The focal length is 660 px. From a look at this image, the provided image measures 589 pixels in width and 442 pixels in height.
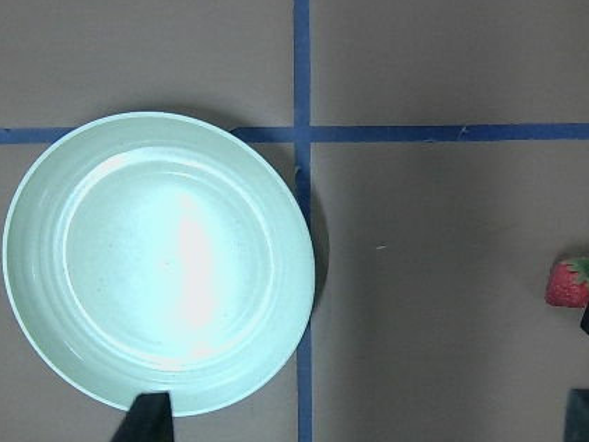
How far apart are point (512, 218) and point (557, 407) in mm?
137

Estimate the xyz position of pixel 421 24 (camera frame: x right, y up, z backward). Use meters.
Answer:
(0.076, 0.117, -0.391)

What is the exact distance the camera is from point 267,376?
421mm

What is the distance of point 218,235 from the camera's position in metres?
0.42

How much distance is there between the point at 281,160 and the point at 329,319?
0.362 feet

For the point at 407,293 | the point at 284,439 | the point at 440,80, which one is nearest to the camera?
the point at 440,80

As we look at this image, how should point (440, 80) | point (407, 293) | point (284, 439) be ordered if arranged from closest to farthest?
point (440, 80) → point (407, 293) → point (284, 439)

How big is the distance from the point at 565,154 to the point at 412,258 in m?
0.11

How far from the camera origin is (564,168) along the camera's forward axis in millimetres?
401

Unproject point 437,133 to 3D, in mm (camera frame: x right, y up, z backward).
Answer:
(88, 54, -404)

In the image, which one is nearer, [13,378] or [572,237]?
[572,237]

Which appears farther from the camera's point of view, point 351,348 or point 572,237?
point 351,348

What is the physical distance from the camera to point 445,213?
41.3cm

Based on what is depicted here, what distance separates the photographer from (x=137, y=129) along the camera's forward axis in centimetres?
40.1

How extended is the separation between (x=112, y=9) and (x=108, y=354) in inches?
8.67

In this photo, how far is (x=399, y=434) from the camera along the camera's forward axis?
44.8 centimetres

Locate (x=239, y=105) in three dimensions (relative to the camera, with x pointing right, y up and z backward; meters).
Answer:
(-0.034, 0.071, -0.410)

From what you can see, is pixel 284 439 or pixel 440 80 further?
pixel 284 439

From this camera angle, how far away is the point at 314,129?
409mm

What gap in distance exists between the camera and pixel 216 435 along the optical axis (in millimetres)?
459

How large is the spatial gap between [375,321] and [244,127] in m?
0.15

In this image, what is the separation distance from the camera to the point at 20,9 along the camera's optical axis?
1.341 feet

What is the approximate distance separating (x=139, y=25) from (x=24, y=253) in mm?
160
